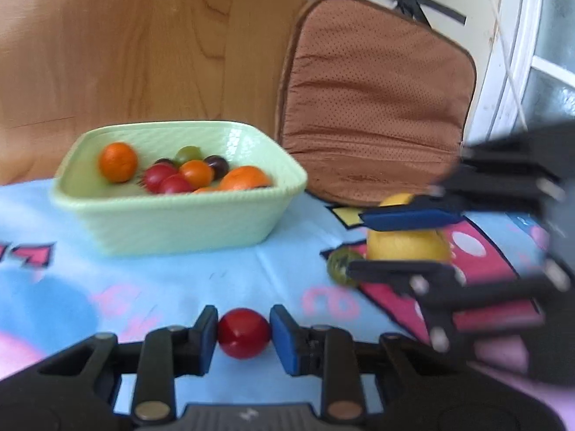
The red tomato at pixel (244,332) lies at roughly 0.14 m from the camera.
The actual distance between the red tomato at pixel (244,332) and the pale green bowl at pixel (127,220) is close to 0.10 m.
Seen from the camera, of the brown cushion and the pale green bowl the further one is the brown cushion.
